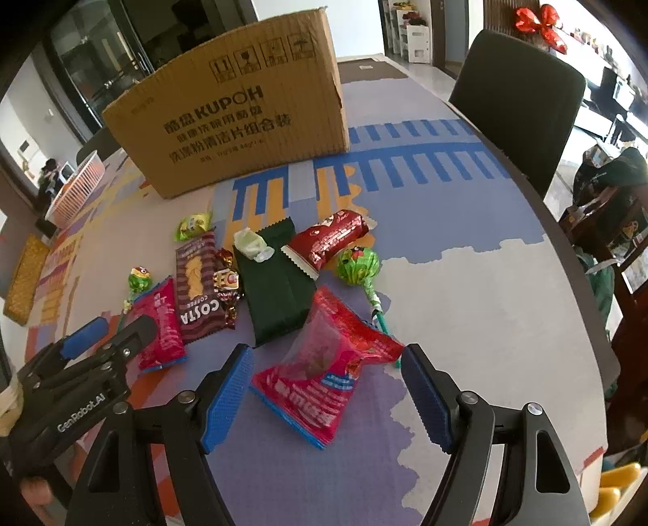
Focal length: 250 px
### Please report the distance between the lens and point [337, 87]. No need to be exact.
about 0.16 m

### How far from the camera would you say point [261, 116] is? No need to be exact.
about 0.18 m

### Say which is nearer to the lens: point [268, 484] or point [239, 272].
point [268, 484]

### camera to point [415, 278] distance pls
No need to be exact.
about 0.16 m

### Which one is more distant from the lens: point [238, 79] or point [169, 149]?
point [169, 149]

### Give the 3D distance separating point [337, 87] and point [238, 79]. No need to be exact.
about 0.08 m

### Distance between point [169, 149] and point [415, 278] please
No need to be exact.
about 0.26 m

